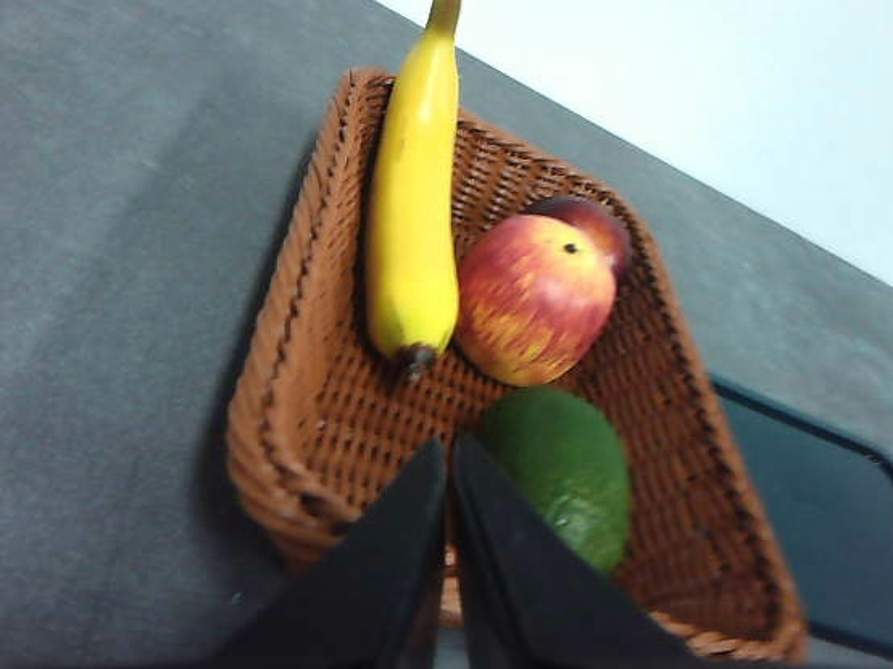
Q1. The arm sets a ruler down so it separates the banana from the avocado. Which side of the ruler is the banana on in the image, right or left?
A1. Left

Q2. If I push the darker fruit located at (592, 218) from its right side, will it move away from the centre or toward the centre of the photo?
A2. Toward the centre

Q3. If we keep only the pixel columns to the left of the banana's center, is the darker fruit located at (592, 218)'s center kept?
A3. No

